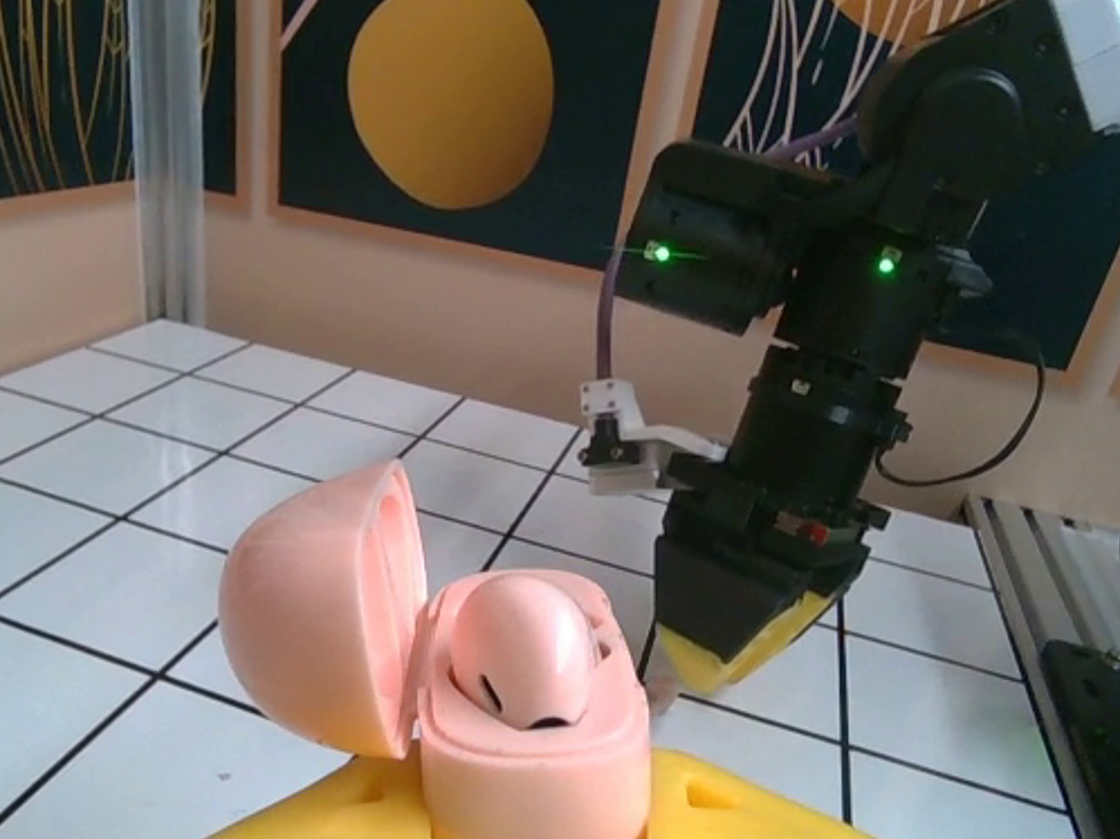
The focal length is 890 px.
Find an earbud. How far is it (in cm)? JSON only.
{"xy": [524, 644], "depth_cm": 7.5}
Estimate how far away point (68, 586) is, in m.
0.440
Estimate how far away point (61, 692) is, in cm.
37.5
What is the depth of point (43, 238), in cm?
70.4
